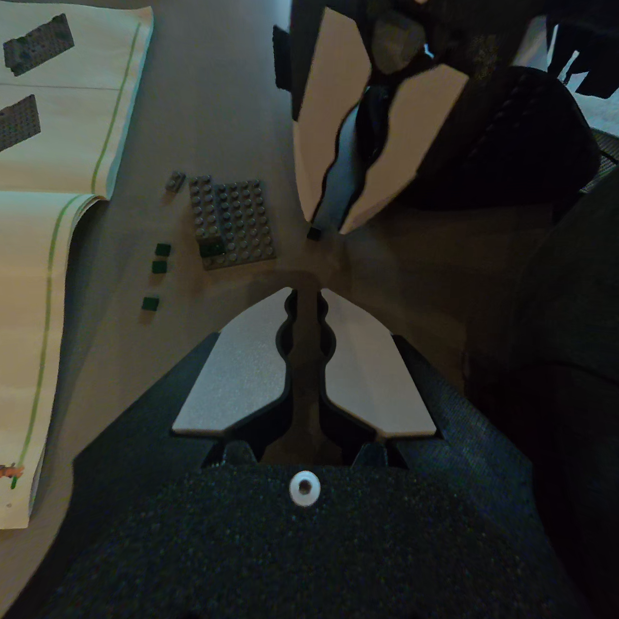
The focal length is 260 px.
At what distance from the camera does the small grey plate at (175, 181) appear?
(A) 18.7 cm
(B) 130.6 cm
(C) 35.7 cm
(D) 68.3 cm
(A)
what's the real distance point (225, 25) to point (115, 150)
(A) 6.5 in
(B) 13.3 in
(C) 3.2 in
(A)
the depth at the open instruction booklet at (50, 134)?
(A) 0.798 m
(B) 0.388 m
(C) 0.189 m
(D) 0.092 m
(C)
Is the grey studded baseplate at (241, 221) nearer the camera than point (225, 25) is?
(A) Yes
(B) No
(A)
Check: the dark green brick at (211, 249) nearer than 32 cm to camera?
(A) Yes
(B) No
(A)
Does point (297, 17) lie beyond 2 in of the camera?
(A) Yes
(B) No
(A)
